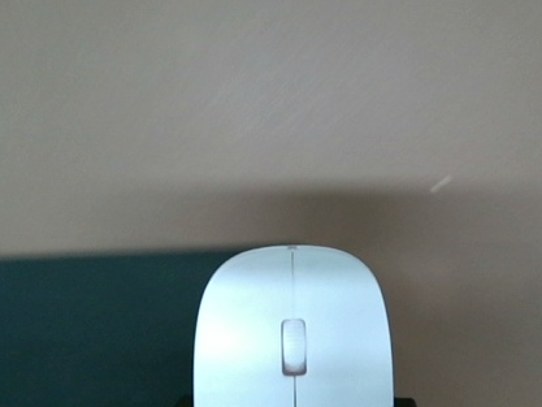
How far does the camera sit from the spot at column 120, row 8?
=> about 22.3 cm
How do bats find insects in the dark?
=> Many bats use echolocation, making calls and listening for the echoes.
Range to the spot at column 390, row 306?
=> about 22.5 cm
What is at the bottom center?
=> a computer mouse
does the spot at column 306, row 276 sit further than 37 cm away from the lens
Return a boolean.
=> false
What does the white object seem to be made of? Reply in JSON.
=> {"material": "plastic"}
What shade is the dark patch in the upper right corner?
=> The dark patch is at the lower left, not the upper right, and it is a dark teal.
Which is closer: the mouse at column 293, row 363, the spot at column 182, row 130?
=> the mouse at column 293, row 363
